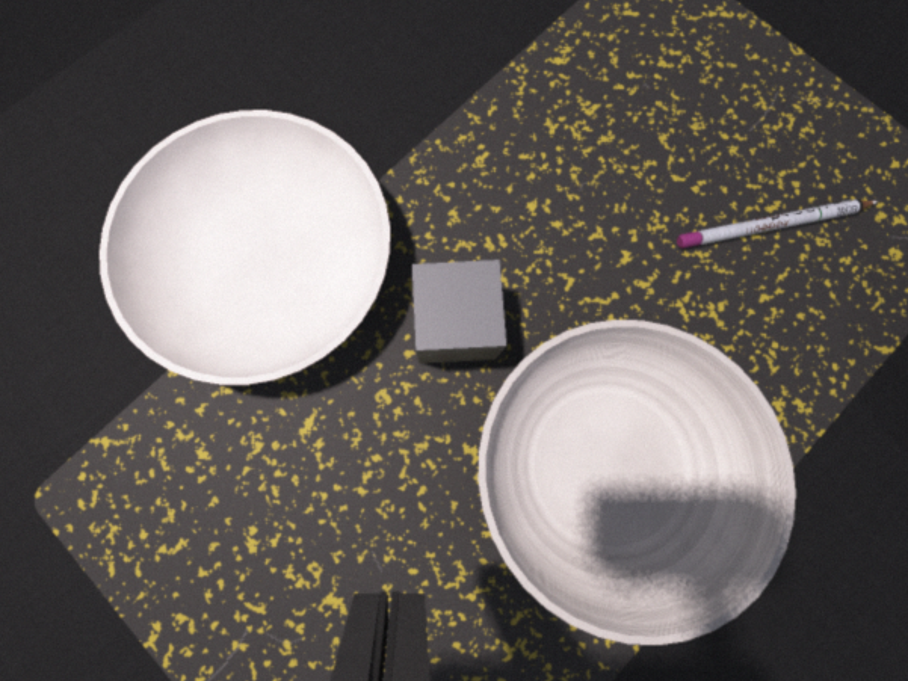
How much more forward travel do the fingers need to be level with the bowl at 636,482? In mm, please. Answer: Estimated 99 mm.
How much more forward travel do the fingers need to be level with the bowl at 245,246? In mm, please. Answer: Estimated 152 mm.
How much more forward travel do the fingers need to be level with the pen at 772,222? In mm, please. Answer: Estimated 150 mm.
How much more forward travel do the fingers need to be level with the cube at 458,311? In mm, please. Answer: Estimated 101 mm.
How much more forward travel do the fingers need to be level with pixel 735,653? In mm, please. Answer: Estimated 70 mm.
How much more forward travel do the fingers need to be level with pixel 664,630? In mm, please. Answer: Estimated 51 mm.
